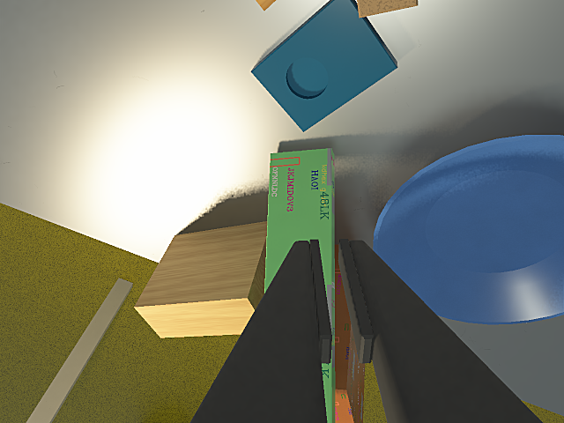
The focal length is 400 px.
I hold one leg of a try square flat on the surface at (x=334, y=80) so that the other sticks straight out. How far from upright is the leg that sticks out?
about 0°
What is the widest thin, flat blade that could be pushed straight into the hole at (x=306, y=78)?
about 2.4 centimeters
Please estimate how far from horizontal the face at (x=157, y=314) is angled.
about 0°
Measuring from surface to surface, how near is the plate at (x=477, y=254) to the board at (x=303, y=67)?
about 5.6 centimeters
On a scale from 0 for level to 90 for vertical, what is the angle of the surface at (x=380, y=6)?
about 1°
